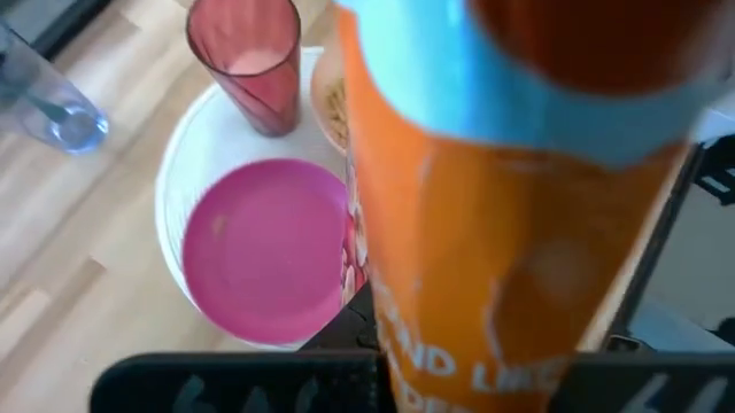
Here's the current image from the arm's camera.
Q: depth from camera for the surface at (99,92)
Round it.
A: ~44 cm
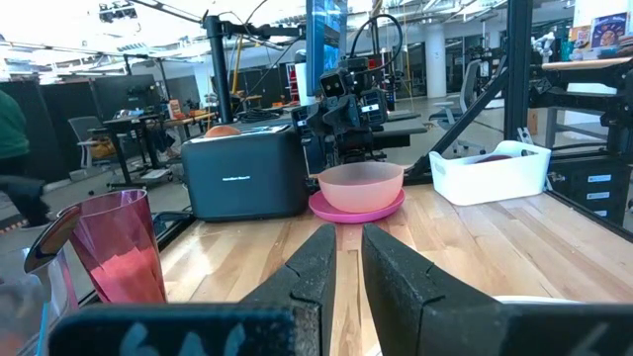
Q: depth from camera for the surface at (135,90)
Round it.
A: ~407 cm
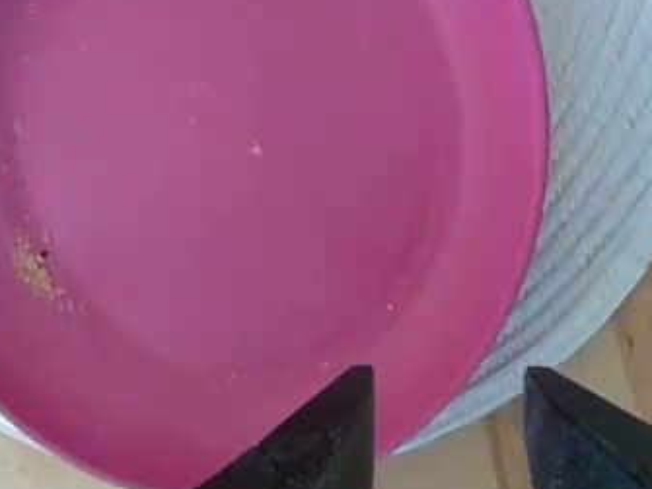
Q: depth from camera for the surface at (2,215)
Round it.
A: ~22 cm
